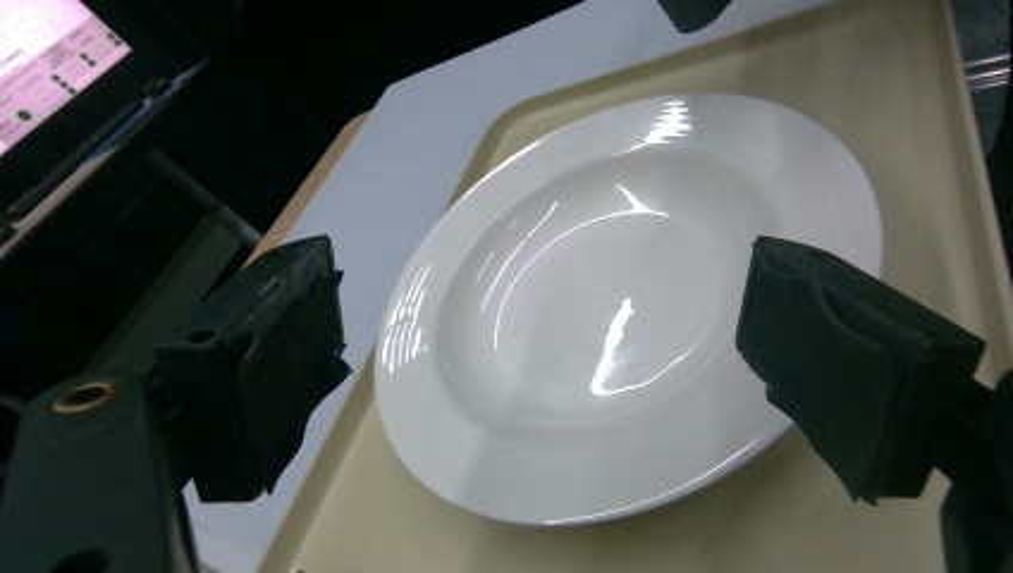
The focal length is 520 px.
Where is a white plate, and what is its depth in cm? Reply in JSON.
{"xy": [572, 402], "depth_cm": 21.5}
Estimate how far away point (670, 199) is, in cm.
24.7
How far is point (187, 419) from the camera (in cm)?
6.9
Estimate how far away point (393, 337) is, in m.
0.252
